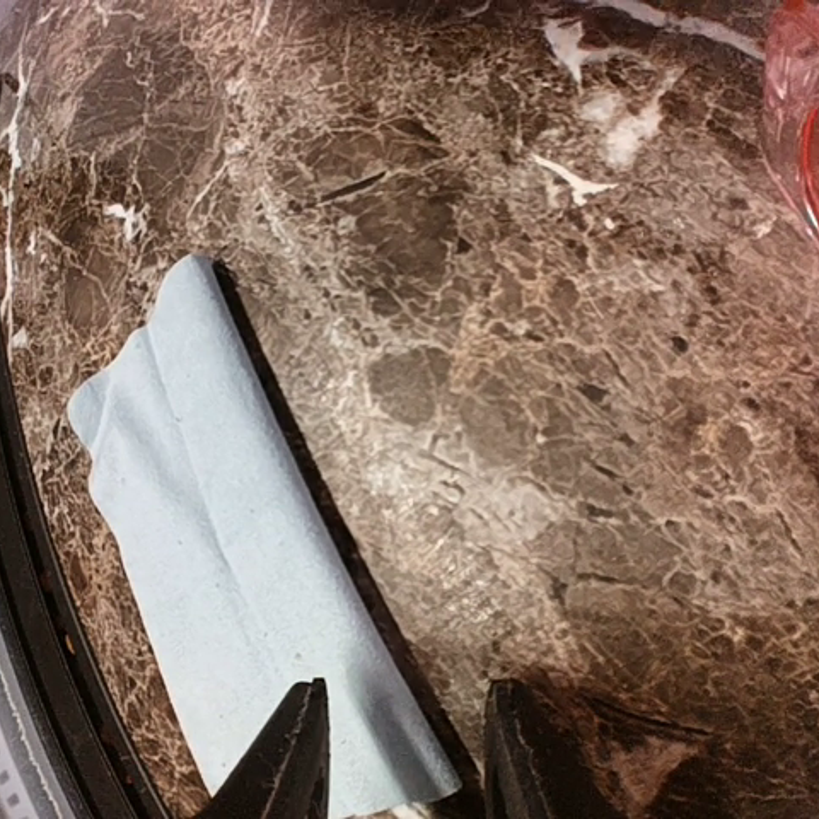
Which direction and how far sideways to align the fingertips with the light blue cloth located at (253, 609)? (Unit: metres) Left by 0.034 metres
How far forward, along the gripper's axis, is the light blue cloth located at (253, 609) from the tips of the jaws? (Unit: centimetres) 2.8 centimetres
